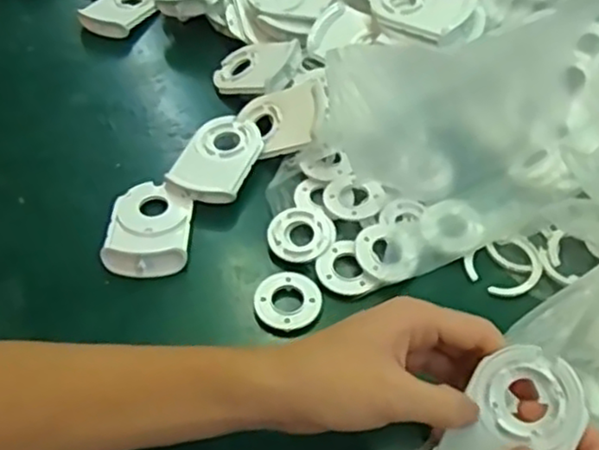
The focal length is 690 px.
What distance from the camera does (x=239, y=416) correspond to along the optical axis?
34.7cm

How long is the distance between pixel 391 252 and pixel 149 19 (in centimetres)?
37.6

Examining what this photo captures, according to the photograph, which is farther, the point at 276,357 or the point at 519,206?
the point at 519,206

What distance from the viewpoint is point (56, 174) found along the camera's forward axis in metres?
0.536

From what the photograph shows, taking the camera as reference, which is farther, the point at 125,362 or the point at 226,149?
the point at 226,149

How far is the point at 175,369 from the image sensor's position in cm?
35.1

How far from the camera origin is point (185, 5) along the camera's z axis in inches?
25.07

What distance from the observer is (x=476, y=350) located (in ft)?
1.211

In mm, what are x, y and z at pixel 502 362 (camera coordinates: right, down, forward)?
(104, 70, 355)

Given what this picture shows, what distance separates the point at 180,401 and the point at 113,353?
0.046m

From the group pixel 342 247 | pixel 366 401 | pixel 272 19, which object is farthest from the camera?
pixel 272 19

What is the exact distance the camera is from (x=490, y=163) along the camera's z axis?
51.6 centimetres

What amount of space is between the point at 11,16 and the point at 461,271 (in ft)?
1.714

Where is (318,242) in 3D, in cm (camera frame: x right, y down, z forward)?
(1.3, 1.2, 48.3)

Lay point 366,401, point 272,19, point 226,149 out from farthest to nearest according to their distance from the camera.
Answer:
point 272,19 > point 226,149 > point 366,401

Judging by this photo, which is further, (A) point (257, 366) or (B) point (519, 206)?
(B) point (519, 206)

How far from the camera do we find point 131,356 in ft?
1.180

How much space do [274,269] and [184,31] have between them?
326mm

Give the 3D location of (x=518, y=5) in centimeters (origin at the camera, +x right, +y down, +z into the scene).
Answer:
(18.8, -18.9, 59.7)

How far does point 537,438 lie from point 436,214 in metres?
0.192

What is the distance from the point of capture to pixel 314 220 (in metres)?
0.493

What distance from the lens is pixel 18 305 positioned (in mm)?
468

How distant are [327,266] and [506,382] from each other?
159 mm
